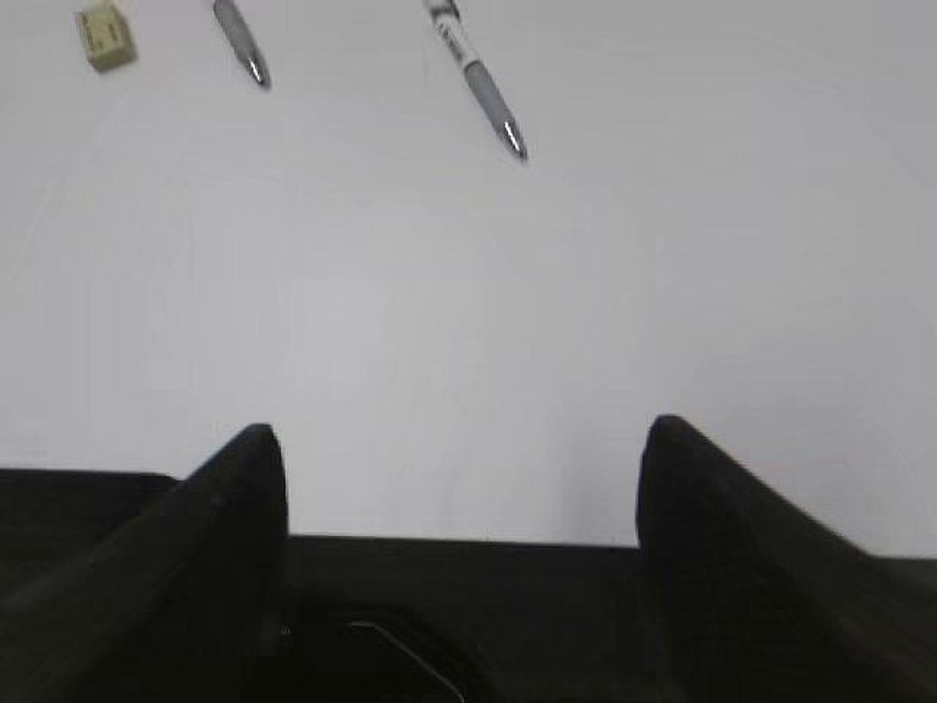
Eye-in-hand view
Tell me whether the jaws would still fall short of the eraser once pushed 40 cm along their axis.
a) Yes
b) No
b
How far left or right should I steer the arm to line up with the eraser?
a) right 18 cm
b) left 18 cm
b
